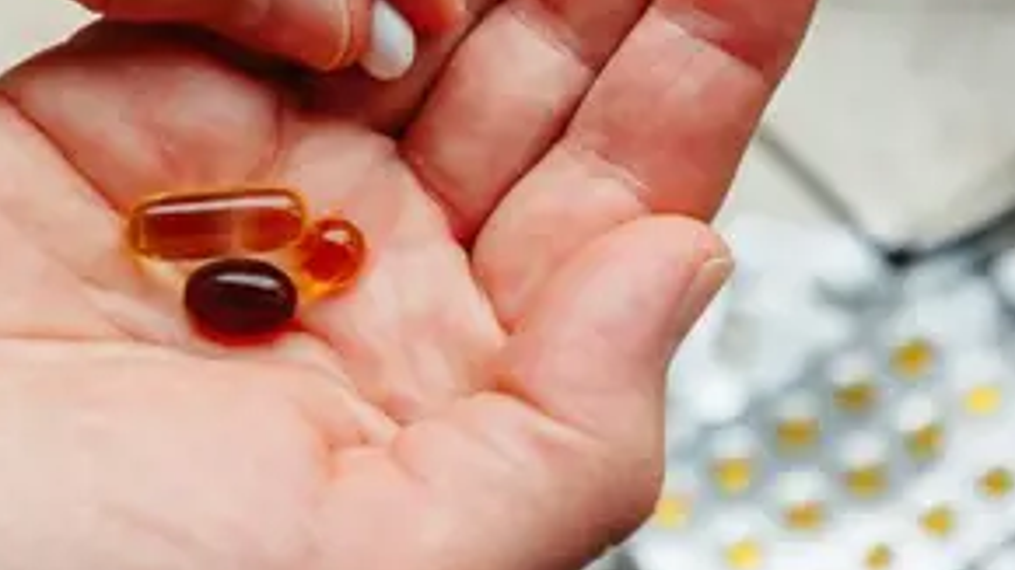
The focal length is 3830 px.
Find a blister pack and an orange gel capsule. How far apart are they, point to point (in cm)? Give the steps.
Blister pack: at (862, 445), depth ≈ 55.9 cm
Orange gel capsule: at (215, 222), depth ≈ 47.0 cm
Gap in the image plane ≈ 9.6 cm
Depth gap = 55.9 - 47.0 = 8.9 cm
Distance = √(gap in the image plane² + depth gap²) = √(9.6² + 8.9²) = 13.1 cm
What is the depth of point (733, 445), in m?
0.561
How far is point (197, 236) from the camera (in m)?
0.471
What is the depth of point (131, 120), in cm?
48.1
